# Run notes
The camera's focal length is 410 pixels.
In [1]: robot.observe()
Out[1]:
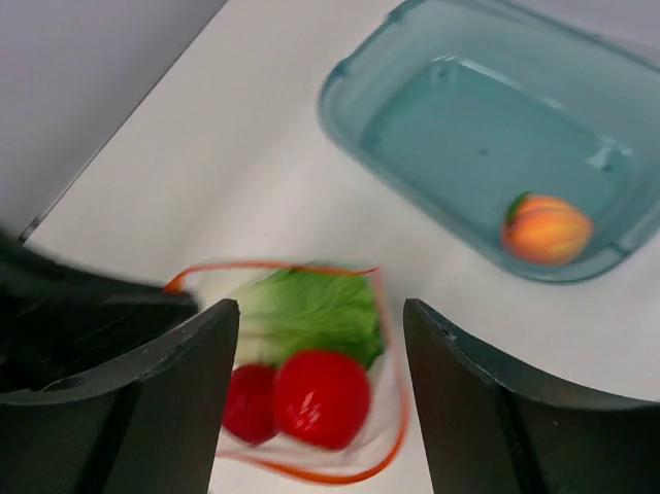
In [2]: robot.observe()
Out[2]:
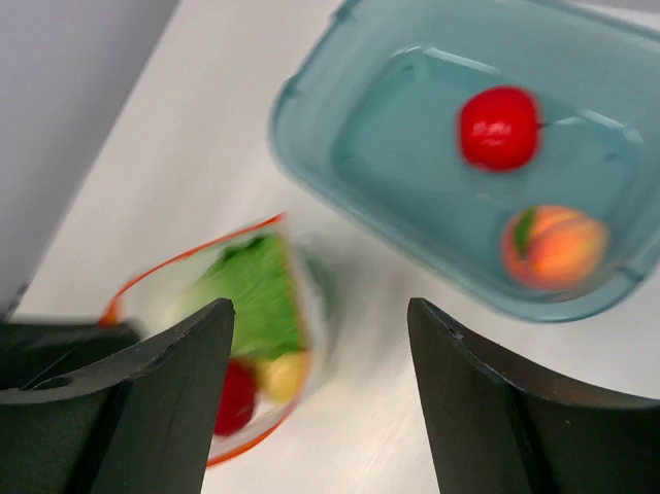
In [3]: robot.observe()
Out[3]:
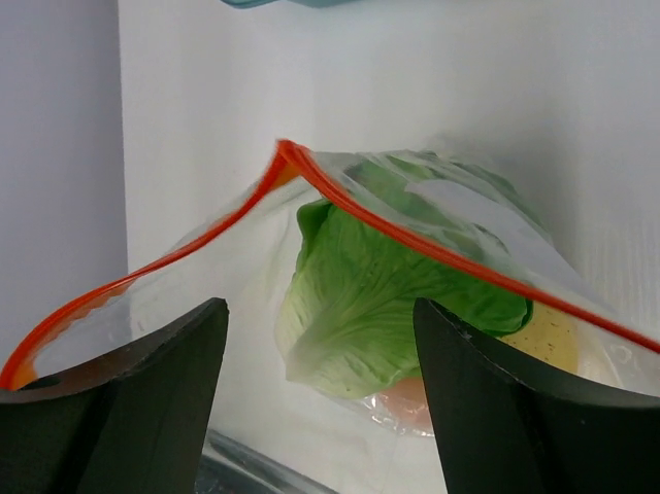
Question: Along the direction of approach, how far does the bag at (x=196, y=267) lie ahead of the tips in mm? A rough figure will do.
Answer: 215

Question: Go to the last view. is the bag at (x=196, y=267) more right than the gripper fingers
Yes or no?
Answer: no

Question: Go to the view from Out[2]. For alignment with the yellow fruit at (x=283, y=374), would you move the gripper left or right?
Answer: left

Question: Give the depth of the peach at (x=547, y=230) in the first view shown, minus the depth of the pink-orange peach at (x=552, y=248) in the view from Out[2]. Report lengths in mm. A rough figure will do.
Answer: 53

